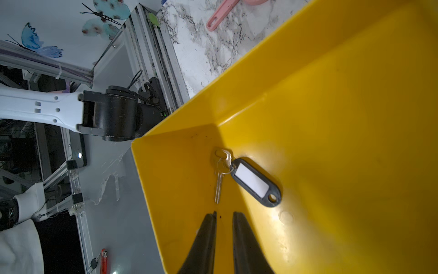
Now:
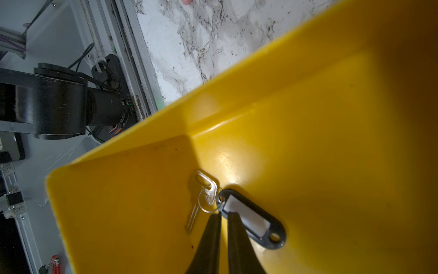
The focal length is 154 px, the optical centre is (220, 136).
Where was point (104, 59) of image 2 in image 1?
[148, 81]
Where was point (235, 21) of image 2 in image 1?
[252, 38]
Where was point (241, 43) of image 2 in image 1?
hidden
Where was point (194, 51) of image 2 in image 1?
[218, 67]
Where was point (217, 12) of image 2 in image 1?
[237, 34]
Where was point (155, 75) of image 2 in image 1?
[187, 90]
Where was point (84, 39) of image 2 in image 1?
[134, 68]
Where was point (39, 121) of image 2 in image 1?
[107, 127]
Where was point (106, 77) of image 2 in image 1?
[149, 95]
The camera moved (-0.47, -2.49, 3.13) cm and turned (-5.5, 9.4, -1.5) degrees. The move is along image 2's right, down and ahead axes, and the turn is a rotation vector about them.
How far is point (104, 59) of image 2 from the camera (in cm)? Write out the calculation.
Match in image 1: (148, 81)
Lens distortion: small, but non-square pixels can throw off triangulation
Estimated depth: about 31.3 cm
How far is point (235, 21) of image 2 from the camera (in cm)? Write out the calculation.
Match in image 1: (252, 38)
Lens distortion: small, but non-square pixels can throw off triangulation
Estimated depth: about 24.2 cm
